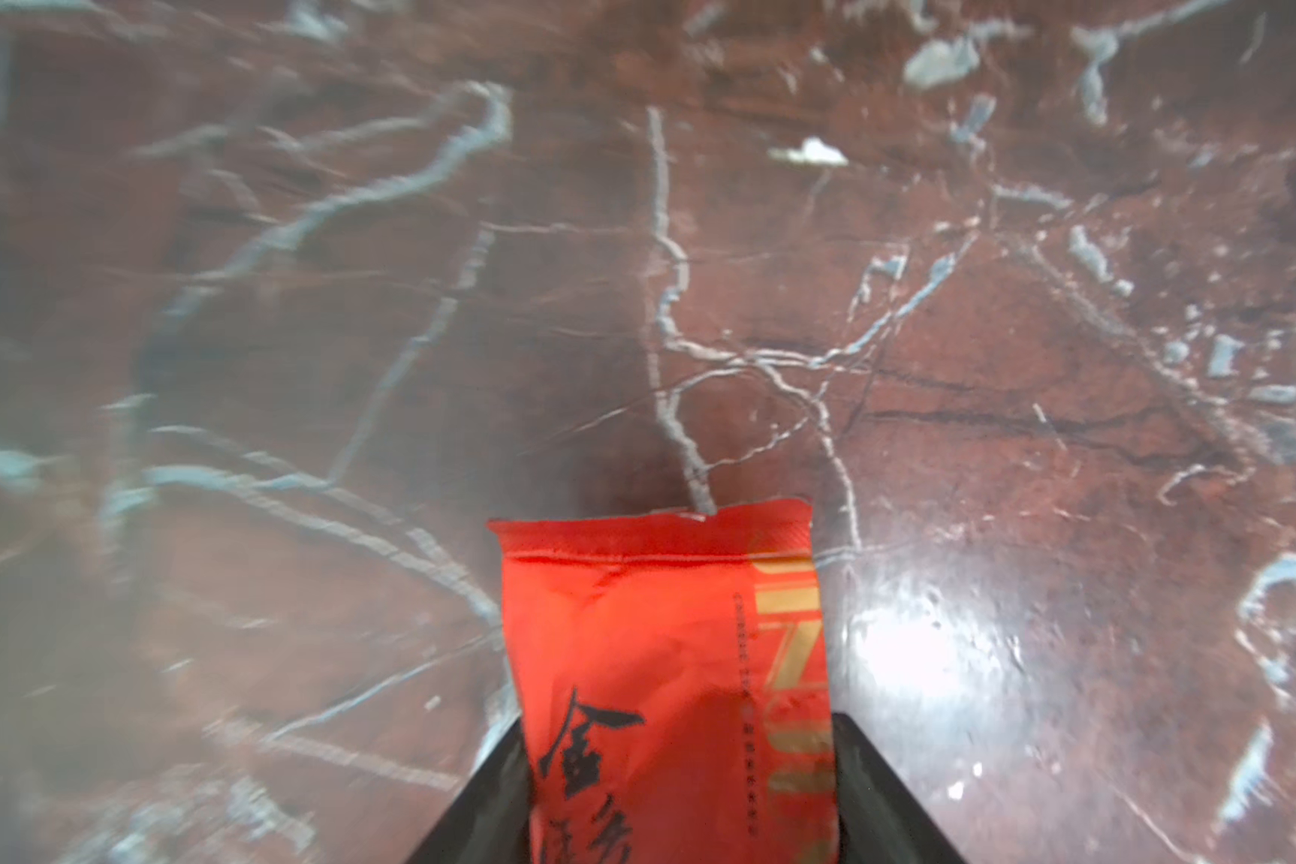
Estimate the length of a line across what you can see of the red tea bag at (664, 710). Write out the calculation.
Physical span ≈ 5.0 cm
Endpoints: (521, 722), (829, 697)
Span in the image = √((829 − 521)² + (722 − 697)²) = 309 px
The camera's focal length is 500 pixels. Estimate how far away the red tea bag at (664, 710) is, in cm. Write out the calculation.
Distance from the camera = focal length × physical span ÷ span in the image = 500 × 5.0 ÷ 309 = 8.1 cm
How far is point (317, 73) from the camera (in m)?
0.107
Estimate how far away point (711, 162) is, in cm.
10.1
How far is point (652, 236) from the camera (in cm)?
10.4
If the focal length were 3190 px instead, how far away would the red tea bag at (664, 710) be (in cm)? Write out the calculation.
Distance from the camera = focal length × physical span ÷ span in the image = 3190 × 5.0 ÷ 309 = 51.6 cm
